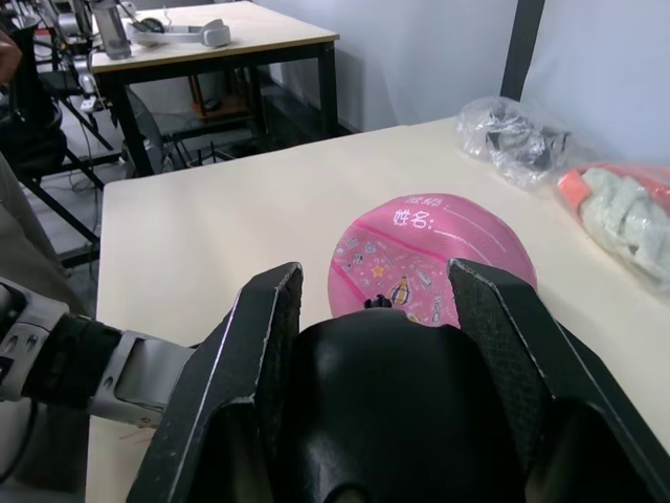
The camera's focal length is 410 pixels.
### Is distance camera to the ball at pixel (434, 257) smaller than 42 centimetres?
Yes.

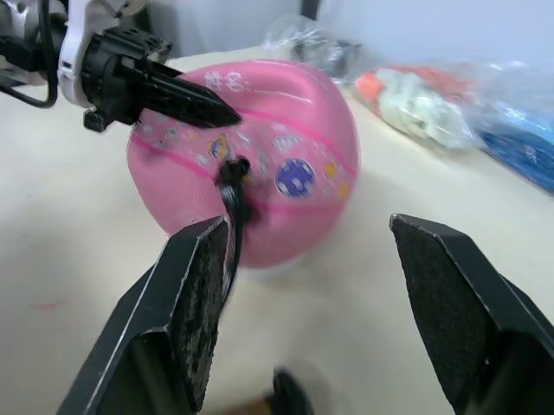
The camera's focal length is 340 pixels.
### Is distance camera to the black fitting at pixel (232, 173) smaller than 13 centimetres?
No.

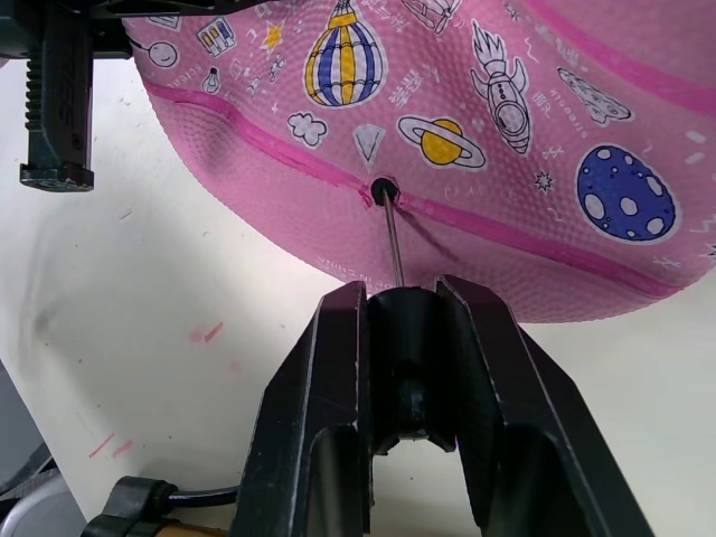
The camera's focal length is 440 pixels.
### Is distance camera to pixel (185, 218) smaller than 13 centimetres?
No.

